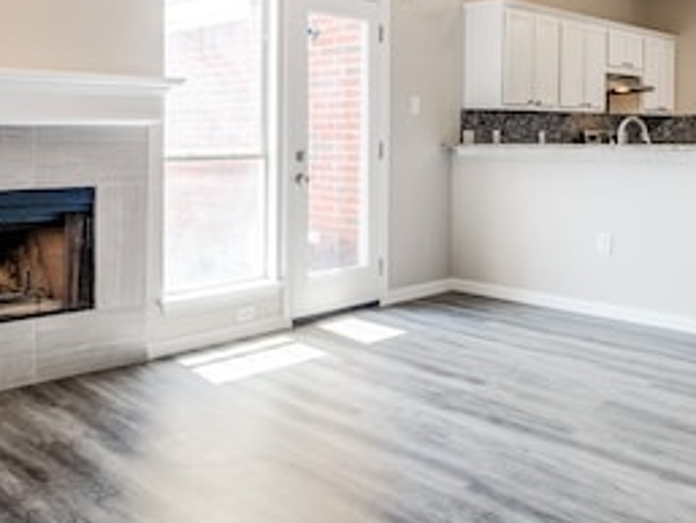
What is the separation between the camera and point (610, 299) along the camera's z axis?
5.42m

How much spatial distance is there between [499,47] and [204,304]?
2975 millimetres

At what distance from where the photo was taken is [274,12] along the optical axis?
14.9 feet

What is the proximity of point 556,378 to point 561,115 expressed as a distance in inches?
146

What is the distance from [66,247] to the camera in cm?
380

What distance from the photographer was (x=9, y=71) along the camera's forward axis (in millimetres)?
3209

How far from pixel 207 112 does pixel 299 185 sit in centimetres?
79

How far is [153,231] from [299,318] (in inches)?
48.7

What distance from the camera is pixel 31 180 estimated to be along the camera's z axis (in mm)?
3555

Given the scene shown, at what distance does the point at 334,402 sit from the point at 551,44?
3921 millimetres

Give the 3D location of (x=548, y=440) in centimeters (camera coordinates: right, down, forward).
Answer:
(75, 66, 335)

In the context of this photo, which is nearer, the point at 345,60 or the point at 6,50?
the point at 6,50

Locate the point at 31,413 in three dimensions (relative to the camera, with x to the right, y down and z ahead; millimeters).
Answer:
(-1367, 637, 3374)

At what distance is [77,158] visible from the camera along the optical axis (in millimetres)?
3709

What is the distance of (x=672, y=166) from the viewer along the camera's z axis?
5.06 metres

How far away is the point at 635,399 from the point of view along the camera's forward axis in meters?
3.87

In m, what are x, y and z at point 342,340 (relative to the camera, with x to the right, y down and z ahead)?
(-0.06, 0.42, 4.69)

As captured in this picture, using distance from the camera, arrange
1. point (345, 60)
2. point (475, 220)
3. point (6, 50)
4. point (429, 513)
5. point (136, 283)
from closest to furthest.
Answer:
point (429, 513) < point (6, 50) < point (136, 283) < point (345, 60) < point (475, 220)

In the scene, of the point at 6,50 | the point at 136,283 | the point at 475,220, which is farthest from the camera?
the point at 475,220

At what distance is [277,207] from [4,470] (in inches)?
92.2

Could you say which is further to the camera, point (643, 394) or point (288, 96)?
point (288, 96)

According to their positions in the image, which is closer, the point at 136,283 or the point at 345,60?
the point at 136,283

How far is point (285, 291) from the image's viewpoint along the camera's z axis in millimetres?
4851
